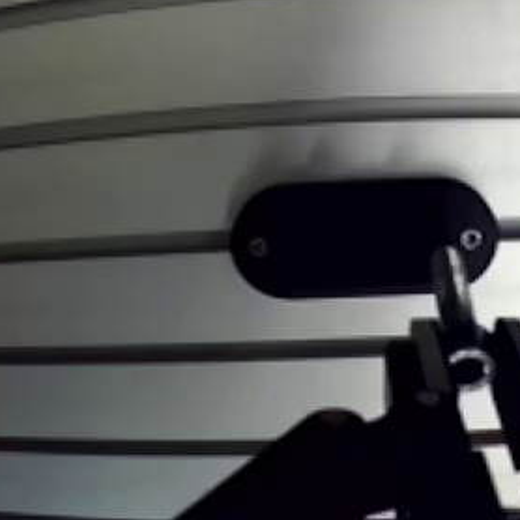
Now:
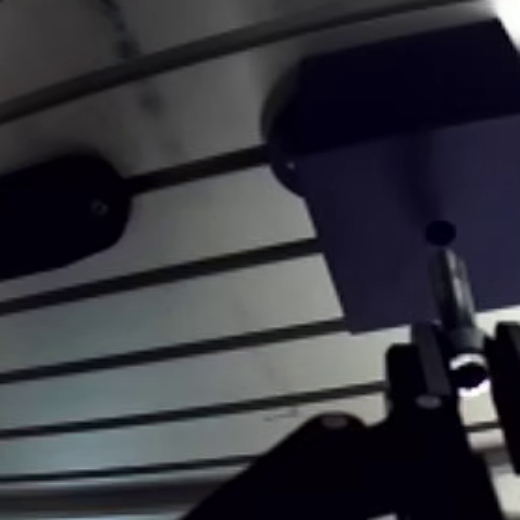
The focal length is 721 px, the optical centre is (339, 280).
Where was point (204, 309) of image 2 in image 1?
hidden
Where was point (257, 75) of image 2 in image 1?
out of view
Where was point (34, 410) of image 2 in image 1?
hidden
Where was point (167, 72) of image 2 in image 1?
out of view
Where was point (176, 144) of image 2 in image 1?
out of view
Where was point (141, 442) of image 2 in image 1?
out of view
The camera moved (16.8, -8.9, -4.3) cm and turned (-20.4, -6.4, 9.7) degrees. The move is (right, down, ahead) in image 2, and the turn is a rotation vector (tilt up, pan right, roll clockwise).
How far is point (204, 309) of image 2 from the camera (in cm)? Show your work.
Match in image 1: hidden, so can't triangulate
Estimated depth: about 34.1 cm
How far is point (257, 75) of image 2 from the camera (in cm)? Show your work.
Match in image 1: out of view, so can't triangulate
Estimated depth: about 26.0 cm
